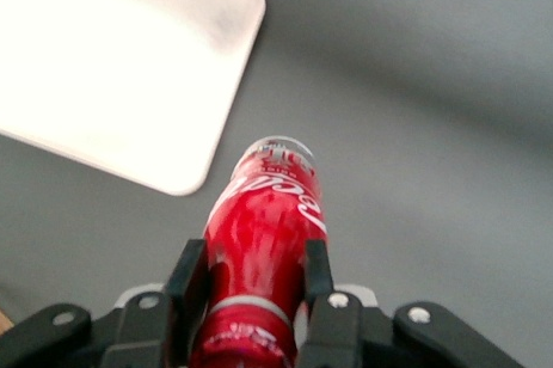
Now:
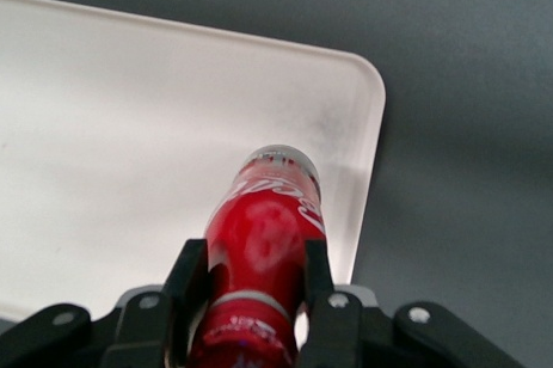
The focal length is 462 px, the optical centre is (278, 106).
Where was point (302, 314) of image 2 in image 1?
moved
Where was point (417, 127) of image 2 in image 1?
[284, 35]
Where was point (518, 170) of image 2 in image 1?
[345, 75]
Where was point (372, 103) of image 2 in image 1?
[255, 14]
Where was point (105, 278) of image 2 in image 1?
[51, 107]
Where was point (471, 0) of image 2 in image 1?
out of view
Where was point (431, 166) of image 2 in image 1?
[289, 63]
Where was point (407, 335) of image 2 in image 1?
on the gripper
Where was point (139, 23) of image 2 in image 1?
out of view
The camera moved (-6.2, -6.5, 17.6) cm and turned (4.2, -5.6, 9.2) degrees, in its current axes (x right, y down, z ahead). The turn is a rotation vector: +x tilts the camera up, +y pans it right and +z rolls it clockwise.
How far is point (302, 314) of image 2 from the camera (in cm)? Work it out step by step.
Match in image 1: it moved, so can't triangulate
Estimated depth ≈ 13.3 cm
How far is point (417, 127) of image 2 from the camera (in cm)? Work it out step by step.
Match in image 1: (284, 35)
Lens distortion: small
Without the rotation = (284, 35) rotated by (-4.2, 5.6, -9.2) degrees = (320, 65)
Disparity in x = 320 - 417 = -97 px
Pixels from centre = 320 - 278 = 42 px
Depth = (focal length × move right - pixels from centre × move ahead) / disparity = (462 × (-6.2) - 42 × 17.6) / (-97) = (-2864.4 - 739.2) / (-97) = -3603.6 / (-97) = 37.2 cm
